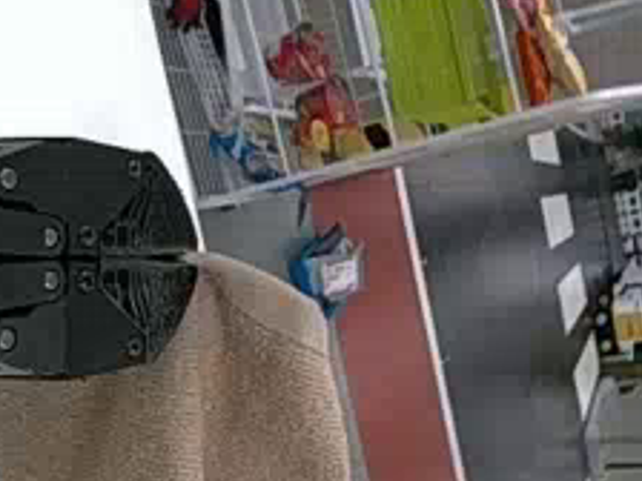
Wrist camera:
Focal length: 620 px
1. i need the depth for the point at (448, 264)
3.46 m
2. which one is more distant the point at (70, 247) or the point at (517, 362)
the point at (517, 362)
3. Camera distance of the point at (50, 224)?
0.15 m
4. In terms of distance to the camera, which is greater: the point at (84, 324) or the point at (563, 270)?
the point at (563, 270)
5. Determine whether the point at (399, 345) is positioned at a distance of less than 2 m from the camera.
no
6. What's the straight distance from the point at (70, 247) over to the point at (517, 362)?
4.47 m
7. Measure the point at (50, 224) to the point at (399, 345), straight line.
2.61 m
